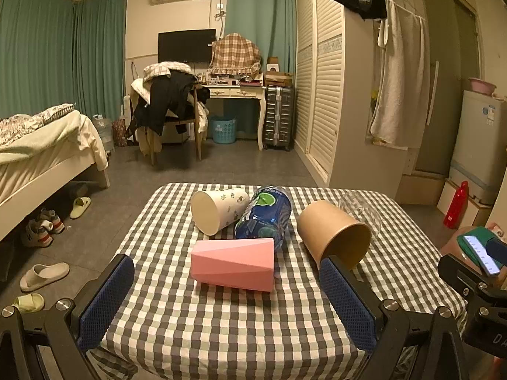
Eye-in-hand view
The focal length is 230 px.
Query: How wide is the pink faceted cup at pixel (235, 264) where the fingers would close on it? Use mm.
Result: Roughly 58 millimeters
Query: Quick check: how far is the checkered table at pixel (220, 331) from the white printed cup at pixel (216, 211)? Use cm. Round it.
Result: Roughly 17 centimeters
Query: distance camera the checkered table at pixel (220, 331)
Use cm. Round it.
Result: Roughly 21 centimeters
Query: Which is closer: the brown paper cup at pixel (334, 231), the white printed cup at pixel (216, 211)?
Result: The brown paper cup
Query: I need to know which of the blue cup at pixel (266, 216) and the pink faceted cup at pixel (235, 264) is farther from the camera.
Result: The blue cup
